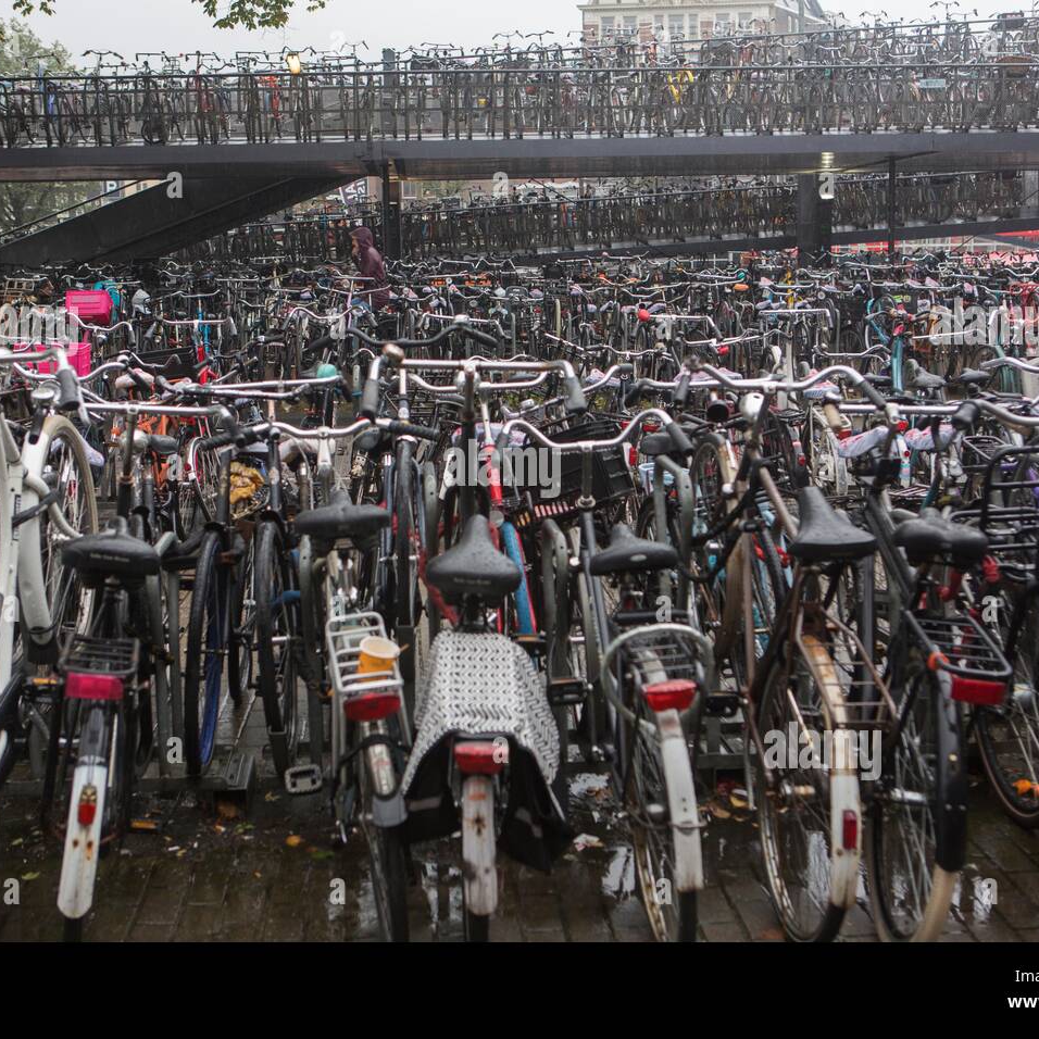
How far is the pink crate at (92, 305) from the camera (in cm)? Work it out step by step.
Endpoints: (64, 306), (114, 306)
Physical size ≈ 38.5 cm
Apparent size = 114 - 64 = 50 px
Focal length ≈ 1280 px
Distance from the camera = focal length · physical size / apparent size = 1280 · 38.5 / 50 = 985.6 cm
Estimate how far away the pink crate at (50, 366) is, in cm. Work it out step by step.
Endpoints: (14, 351), (91, 347)
Physical size ≈ 39.7 cm
Apparent size = √((91 - 14)² + (351 - 347)²) = 77 px
Distance from the camera = focal length · physical size / apparent size = 1280 · 39.7 / 77 = 659.9 cm
